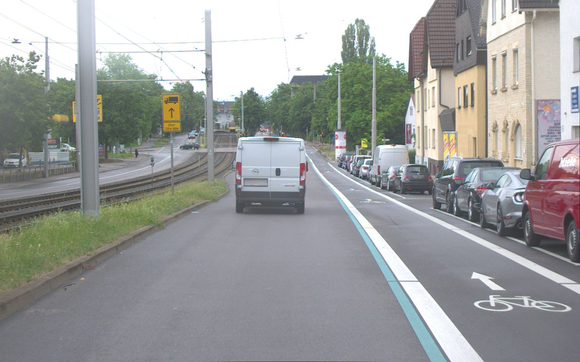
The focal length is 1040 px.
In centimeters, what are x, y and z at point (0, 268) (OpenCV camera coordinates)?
(-330, 104, 1187)

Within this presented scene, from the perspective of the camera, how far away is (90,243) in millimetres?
15579

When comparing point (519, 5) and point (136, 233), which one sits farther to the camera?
point (519, 5)

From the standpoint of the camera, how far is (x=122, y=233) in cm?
1813

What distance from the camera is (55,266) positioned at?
12.9 meters

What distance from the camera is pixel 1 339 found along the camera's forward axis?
8.78m

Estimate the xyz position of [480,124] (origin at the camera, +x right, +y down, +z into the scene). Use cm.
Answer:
(1108, -303, 5965)

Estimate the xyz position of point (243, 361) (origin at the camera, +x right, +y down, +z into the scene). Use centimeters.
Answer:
(-34, 141, 798)

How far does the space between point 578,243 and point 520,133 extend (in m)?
32.3

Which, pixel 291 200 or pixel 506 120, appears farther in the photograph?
pixel 506 120

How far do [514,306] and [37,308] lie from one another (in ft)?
16.5

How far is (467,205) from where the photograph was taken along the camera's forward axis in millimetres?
29520

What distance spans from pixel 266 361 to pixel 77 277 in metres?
5.65

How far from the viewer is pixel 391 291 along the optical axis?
12.2m

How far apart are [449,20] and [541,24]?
113 feet

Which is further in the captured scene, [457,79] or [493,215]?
[457,79]

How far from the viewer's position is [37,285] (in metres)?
11.5

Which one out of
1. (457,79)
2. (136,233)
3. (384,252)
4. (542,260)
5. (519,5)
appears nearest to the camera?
(542,260)

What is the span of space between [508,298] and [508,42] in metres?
40.4

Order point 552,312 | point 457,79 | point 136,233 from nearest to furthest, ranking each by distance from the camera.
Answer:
point 552,312, point 136,233, point 457,79

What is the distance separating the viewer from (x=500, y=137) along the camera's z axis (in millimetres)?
52857

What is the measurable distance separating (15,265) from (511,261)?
7.85m

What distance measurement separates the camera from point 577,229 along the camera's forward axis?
16185 millimetres
